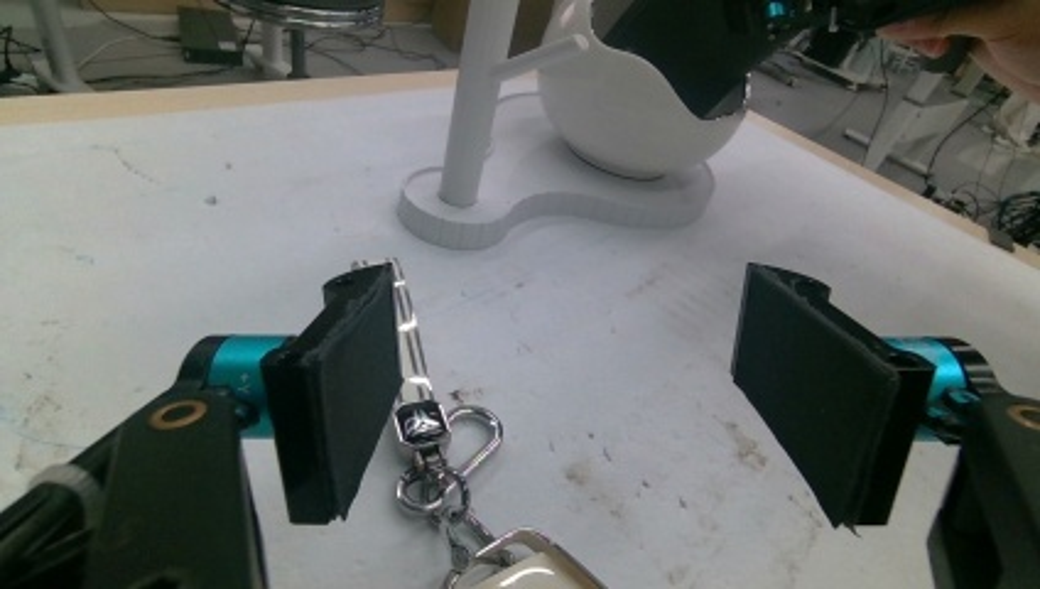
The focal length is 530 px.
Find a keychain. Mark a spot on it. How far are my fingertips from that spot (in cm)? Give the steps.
Where the fingertips would meet: pixel (565, 329), depth ≈ 11.4 cm
Keychain: pixel (518, 560), depth ≈ 14.4 cm
Ahead = object depth − fingertip depth = 14.4 − 11.4 = 3.0 cm
Right of the fingertips ≈ -1.0 cm
Down from the fingertips ≈ 6.5 cm
Distance = √(ahead² + right² + down²) = √(3.0² + (-1.0)² + 6.5²) = 7.2 cm
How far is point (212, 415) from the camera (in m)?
0.065
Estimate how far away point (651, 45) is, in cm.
27.9
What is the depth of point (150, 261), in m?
0.211
